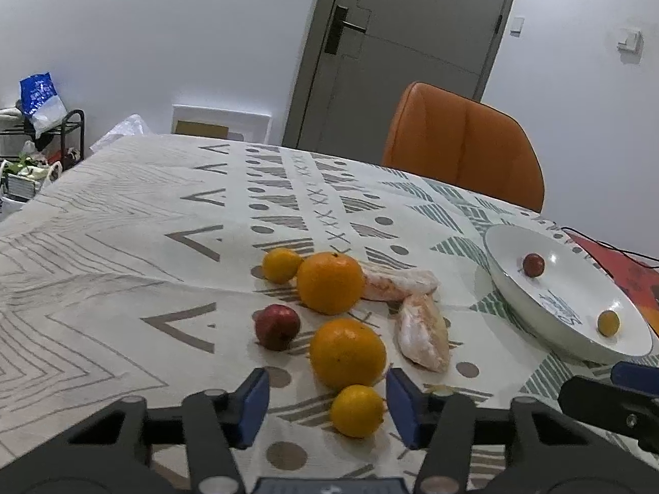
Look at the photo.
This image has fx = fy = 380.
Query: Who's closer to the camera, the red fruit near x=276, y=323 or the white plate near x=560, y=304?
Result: The red fruit.
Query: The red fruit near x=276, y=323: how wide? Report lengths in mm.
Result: 23 mm.
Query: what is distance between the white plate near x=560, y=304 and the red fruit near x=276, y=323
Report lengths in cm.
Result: 30.0 cm.
